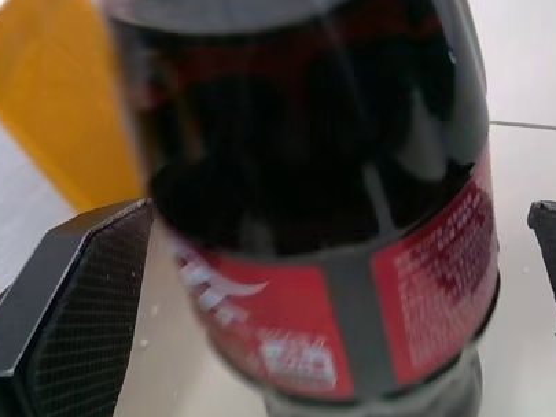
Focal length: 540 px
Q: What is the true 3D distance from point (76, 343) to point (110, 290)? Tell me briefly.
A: Close to 1.2 cm.
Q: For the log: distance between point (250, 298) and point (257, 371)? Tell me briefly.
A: They're about 1.7 cm apart.
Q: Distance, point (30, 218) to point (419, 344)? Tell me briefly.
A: It's about 11.1 cm.
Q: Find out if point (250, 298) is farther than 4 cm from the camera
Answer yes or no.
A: yes
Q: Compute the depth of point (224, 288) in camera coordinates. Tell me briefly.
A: Roughly 7.5 cm.
